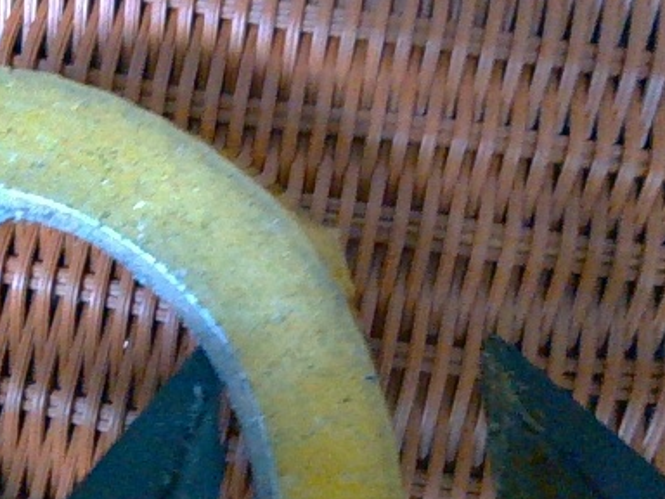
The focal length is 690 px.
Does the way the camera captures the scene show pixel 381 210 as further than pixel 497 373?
Yes

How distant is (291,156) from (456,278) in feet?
0.130

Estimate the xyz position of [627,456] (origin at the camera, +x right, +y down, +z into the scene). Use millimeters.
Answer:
(31, 22, 77)

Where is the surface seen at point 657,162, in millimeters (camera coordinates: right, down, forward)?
(61, -17, 132)

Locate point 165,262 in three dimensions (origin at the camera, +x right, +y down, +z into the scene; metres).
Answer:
(-0.020, 0.002, 0.081)

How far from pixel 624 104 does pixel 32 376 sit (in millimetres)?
127

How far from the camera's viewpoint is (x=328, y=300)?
8.3 centimetres

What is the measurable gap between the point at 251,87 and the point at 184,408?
0.235 feet

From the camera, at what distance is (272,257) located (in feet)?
0.266

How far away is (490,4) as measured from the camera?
0.130m

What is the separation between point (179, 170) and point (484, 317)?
75 millimetres

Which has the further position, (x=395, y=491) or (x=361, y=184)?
(x=361, y=184)

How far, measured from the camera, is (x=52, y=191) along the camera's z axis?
0.080 m

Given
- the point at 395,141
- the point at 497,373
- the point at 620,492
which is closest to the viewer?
the point at 620,492

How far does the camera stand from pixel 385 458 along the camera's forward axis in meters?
0.083

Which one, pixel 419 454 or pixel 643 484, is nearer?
pixel 643 484

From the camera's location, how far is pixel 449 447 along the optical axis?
5.46 inches

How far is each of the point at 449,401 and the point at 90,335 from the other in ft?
0.233

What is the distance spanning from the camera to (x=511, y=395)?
0.091m

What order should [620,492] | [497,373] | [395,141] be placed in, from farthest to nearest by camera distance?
[395,141]
[497,373]
[620,492]

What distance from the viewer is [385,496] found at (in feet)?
0.274

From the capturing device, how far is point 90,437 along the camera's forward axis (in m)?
0.135
